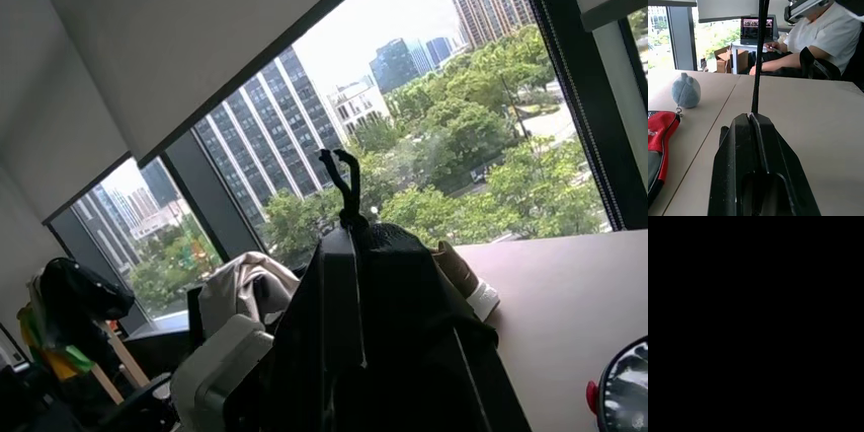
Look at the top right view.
depth of the grey fuzzy ball near [685, 90]
1) 832 millimetres 2) 384 millimetres
2)
Please work out how wide the grey fuzzy ball near [685, 90] is.
1) 69 millimetres 2) 37 millimetres
1)
Depth of the person near [810, 41] from the viewer?
1) 1784 millimetres 2) 426 millimetres 3) 872 millimetres
3)
